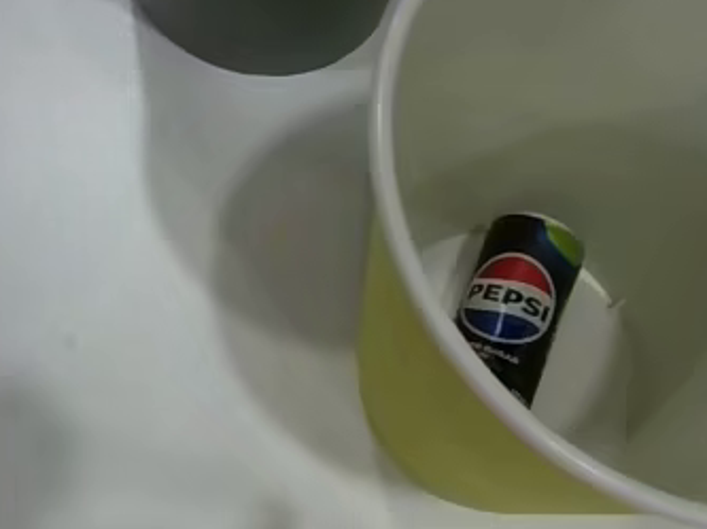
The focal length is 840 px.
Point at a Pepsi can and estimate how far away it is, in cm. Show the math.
Position in the image: (516, 304)
Endpoints: (463, 286), (558, 320)
Size in pixels = sqrt((558 - 463)^2 + (320 - 286)^2) = 101 px
Actual size ≈ 5.0 cm
Distance from the camera = focal length * actual size / size in pixels = 840 * 5.0 / 101 = 41.6 cm
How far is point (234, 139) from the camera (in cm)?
45.6
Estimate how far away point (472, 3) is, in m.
0.264
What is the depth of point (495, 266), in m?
0.407
